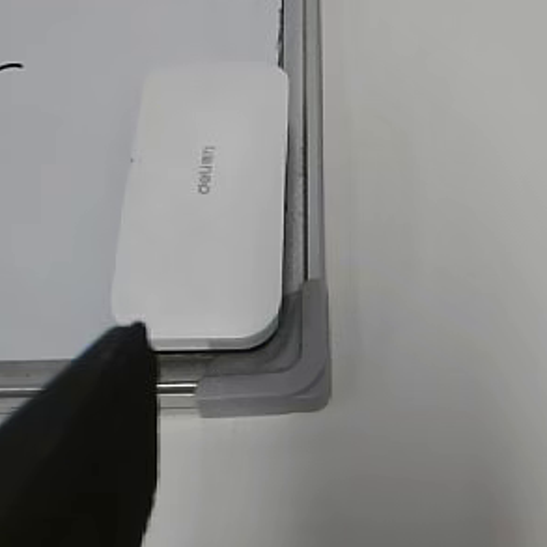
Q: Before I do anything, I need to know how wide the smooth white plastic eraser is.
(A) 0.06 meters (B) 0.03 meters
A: (A)
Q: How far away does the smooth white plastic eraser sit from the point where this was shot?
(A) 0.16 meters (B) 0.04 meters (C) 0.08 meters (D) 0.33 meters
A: (D)
